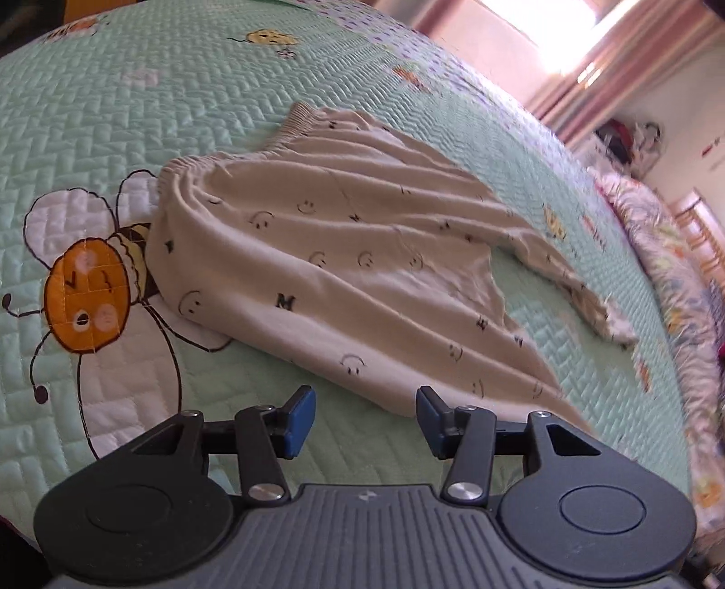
what depth is point (458, 465) at
Use inches. Answer in JSON. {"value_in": 2.8}
what depth is point (481, 156) at
Use inches. Answer in JSON. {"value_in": 20.1}
what depth is point (611, 285) at
Use inches. Answer in JSON. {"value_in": 23.2}
what depth is point (563, 407) at
Use inches. Answer in JSON. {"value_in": 10.6}
what depth is point (558, 136) at
Use inches. Answer in JSON. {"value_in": 76.0}
what depth is point (572, 176) at
Use inches. Answer in JSON. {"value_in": 39.6}
the depth at point (176, 269), in inches? Answer in JSON. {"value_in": 6.4}
